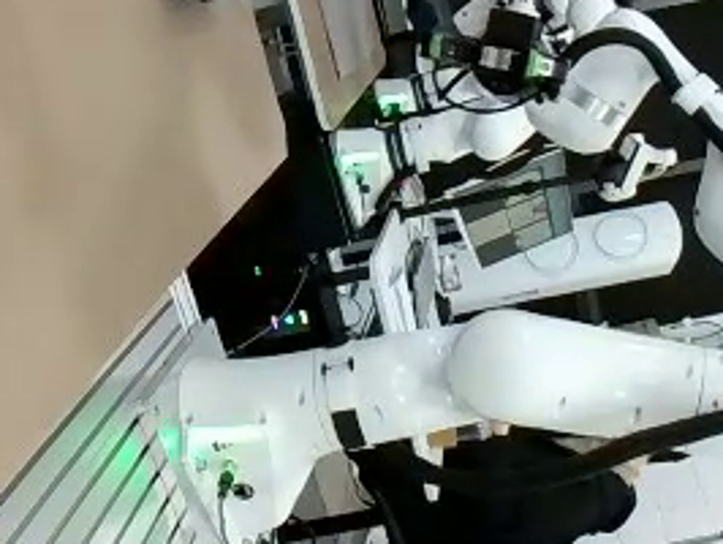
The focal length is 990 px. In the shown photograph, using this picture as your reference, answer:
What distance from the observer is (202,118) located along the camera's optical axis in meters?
0.832

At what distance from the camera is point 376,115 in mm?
2527

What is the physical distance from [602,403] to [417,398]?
0.181 metres

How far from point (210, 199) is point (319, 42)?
128.4 cm

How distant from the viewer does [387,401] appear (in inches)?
37.75

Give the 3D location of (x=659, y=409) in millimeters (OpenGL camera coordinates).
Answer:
(280, -129, -891)

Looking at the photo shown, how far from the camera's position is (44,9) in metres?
0.575

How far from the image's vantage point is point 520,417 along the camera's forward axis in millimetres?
904

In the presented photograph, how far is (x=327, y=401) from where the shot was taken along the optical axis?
37.98 inches

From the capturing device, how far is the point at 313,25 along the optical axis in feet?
6.651

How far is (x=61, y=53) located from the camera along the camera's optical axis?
0.590 m

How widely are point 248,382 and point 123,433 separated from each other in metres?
0.160

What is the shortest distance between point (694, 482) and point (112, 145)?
4.037m

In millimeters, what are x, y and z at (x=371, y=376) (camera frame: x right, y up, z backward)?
(9, -103, -965)

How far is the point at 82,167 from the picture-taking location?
594 millimetres

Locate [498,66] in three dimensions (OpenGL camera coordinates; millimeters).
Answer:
(140, 214, -1001)
